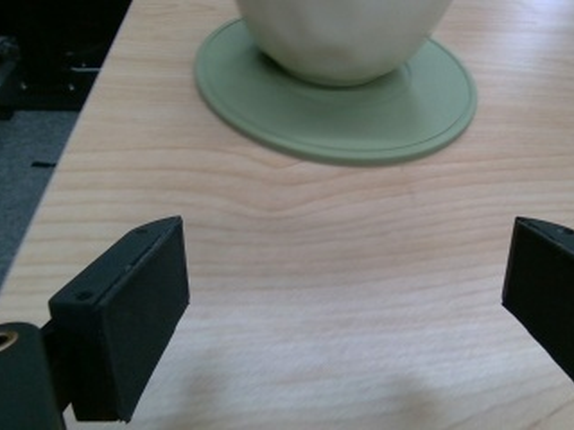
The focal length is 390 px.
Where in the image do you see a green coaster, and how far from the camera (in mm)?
(336, 99), 199 mm

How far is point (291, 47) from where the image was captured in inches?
7.02

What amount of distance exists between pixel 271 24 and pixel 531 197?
0.459 feet

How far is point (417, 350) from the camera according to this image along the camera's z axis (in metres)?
0.121

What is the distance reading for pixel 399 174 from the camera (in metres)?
0.172

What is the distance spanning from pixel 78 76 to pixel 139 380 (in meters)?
1.417

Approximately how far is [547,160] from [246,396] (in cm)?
17.7

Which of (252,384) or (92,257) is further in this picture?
(92,257)

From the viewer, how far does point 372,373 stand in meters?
0.117

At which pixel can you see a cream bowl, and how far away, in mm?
(345, 34), 163 mm

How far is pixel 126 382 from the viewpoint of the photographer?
6.9 cm

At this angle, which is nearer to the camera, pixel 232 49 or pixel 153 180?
pixel 153 180

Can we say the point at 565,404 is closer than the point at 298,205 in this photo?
Yes

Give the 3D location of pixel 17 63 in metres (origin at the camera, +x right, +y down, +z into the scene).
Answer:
(-0.850, -0.480, 1.280)

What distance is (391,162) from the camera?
0.175 m

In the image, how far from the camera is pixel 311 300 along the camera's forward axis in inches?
5.18

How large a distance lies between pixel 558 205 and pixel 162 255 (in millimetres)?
169

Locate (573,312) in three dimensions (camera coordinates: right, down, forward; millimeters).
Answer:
(55, 19, 71)

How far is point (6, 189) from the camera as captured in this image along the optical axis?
985 millimetres
